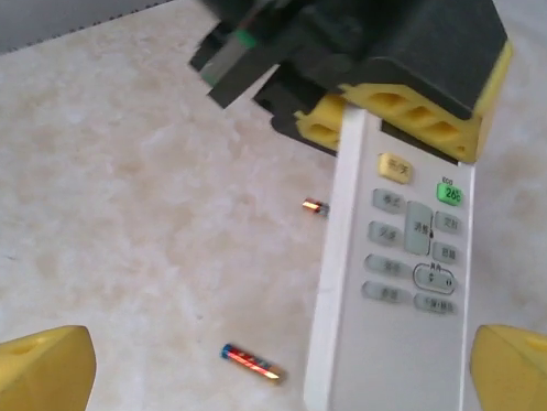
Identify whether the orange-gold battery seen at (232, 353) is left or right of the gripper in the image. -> Left
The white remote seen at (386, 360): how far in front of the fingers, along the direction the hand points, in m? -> 0.022 m
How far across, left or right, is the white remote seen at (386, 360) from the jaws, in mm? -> 30 mm right
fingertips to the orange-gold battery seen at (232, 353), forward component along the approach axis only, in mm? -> 140 mm
